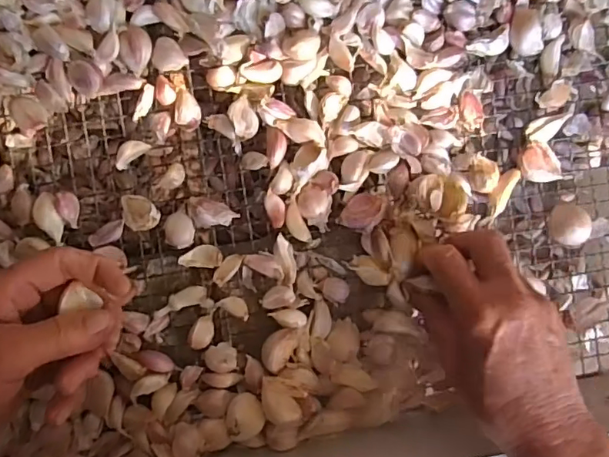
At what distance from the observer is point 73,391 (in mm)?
274

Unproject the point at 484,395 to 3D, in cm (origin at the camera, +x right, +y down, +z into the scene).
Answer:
(10.4, 9.7, 30.0)

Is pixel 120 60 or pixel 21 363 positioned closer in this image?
pixel 21 363

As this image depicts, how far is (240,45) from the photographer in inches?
14.58

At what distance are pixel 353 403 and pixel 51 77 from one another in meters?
0.314

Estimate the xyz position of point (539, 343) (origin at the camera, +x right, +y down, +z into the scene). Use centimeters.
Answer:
(13.6, 6.6, 29.9)

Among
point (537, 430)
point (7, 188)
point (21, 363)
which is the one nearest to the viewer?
point (21, 363)

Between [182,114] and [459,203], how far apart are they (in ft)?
0.684

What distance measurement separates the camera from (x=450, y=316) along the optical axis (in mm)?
324

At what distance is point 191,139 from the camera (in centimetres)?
37.8

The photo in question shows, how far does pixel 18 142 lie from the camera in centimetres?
36.3

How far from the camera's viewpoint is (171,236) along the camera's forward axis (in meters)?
0.366

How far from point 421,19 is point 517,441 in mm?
291

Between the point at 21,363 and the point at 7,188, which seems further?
the point at 7,188

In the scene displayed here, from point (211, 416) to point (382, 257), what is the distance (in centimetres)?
16.6

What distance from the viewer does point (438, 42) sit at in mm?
384

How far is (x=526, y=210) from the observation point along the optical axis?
458 millimetres

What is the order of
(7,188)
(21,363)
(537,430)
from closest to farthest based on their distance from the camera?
(21,363) → (537,430) → (7,188)

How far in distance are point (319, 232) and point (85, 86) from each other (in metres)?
0.196

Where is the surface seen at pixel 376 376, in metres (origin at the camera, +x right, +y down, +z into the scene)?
(0.052, 0.107, 0.373)

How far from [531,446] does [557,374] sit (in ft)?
0.143

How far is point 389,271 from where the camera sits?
365 mm

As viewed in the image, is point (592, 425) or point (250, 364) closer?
point (592, 425)
